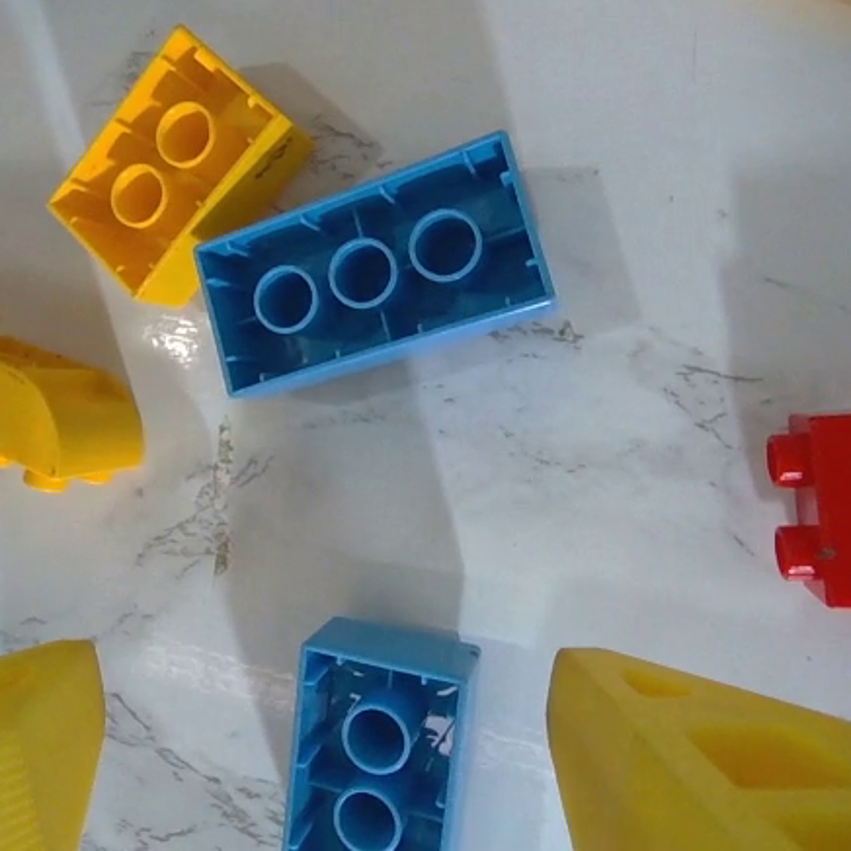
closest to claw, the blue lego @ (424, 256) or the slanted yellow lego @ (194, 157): the blue lego
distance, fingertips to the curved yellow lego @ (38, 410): 0.091 m
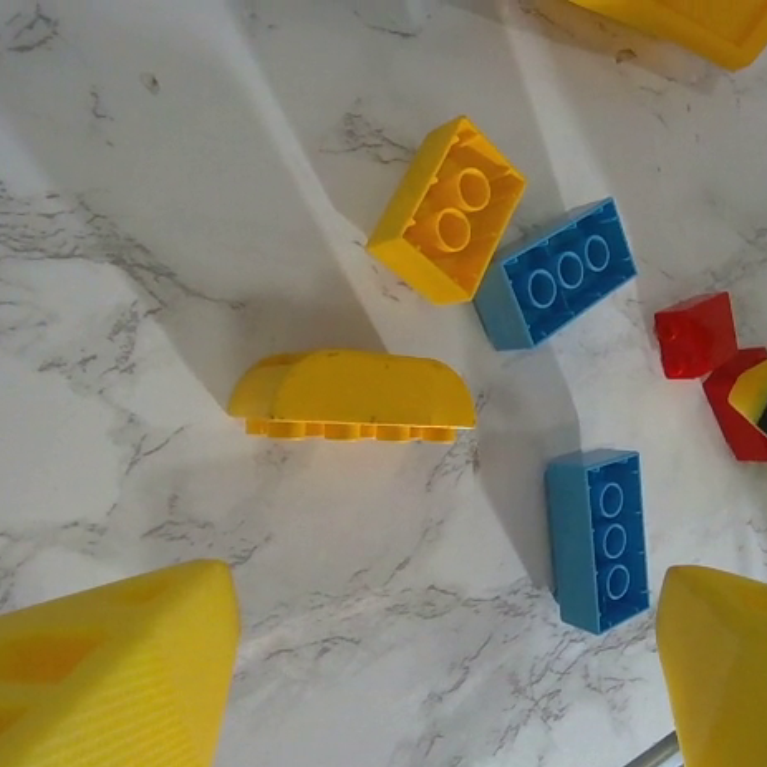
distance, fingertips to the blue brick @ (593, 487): 0.157 m
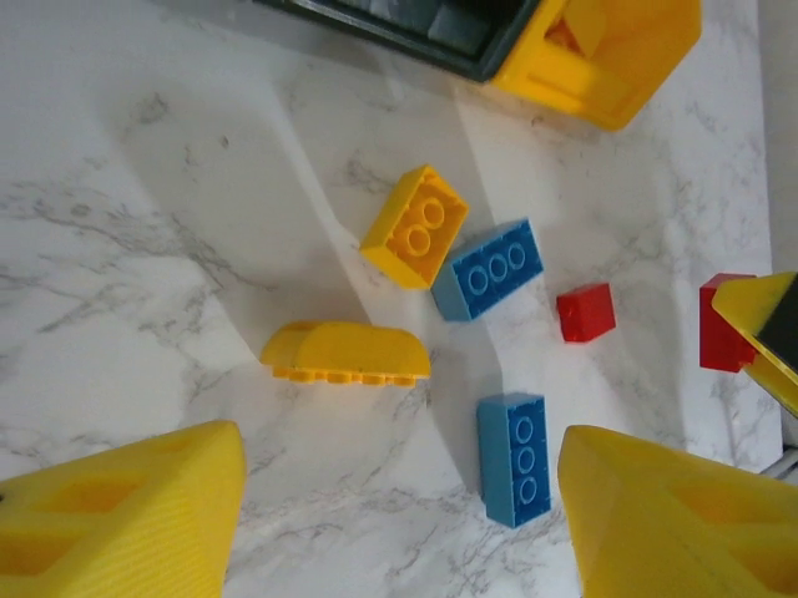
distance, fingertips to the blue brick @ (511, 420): 0.174 m
